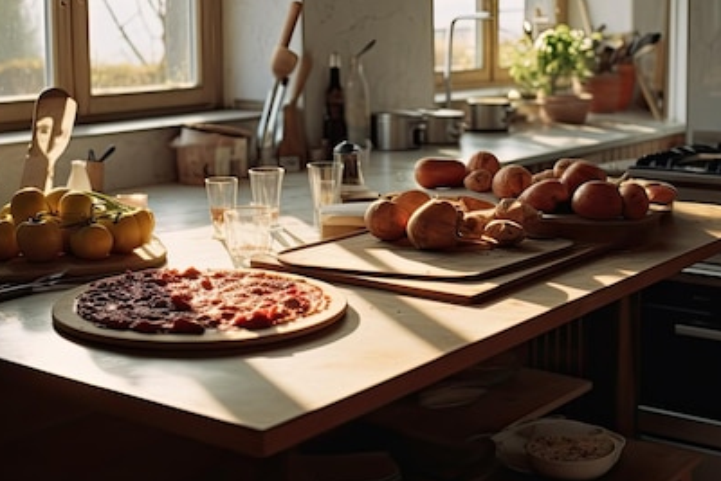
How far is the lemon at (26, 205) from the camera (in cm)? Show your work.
Endpoints: (9, 212), (46, 197)
Actual span ≈ 7.4 cm
Span in the image = √((46 - 9)² + (212 - 197)²) = 40 px
Focal length ≈ 1360 px
Distance = focal length × actual span / span in the image = 1360 × 7.4 / 40 = 251.6 cm
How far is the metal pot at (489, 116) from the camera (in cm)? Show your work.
Endpoints: (465, 114), (512, 114)
Actual span ≈ 16.6 cm
Span in the image = 512 - 465 = 47 px
Distance = focal length × actual span / span in the image = 1360 × 16.6 / 47 = 480.3 cm
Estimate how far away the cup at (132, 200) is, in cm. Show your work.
Endpoints: (115, 197), (148, 197)
Actual span ≈ 6.7 cm
Span in the image = 148 - 115 = 33 px
Distance = focal length × actual span / span in the image = 1360 × 6.7 / 33 = 276.1 cm
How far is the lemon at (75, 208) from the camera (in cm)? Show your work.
Endpoints: (73, 190), (73, 226)
Actual span ≈ 6.5 cm
Span in the image = 226 - 190 = 36 px
Distance = focal length × actual span / span in the image = 1360 × 6.5 / 36 = 245.6 cm
